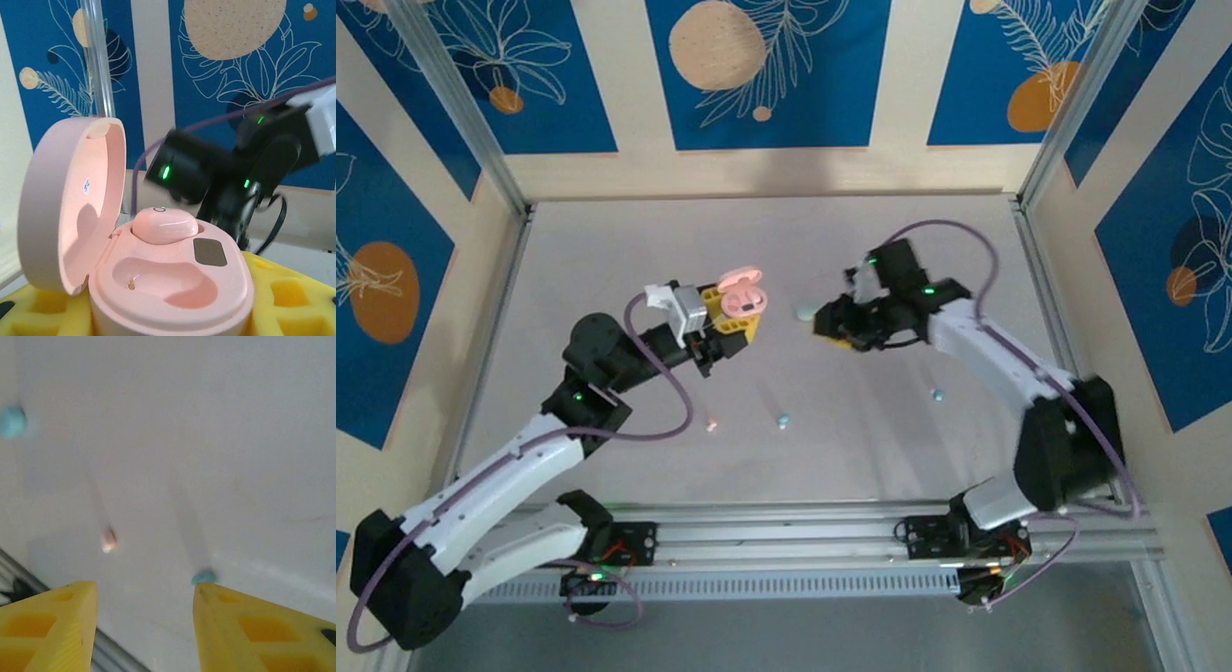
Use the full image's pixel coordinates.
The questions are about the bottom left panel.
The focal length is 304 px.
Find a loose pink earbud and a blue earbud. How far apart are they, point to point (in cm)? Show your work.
Loose pink earbud: pixel (108, 539), depth ~ 35.1 cm
Blue earbud: pixel (205, 575), depth ~ 26.2 cm
Offset across the image ~ 9.4 cm
Depth offset = 35.1 - 26.2 = 8.9 cm
Distance = sqrt(offset across the image**2 + depth offset**2) = sqrt(9.4**2 + 8.9**2) = 12.9 cm
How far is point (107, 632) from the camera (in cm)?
39.5
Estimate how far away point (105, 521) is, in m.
0.356
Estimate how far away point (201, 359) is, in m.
0.236
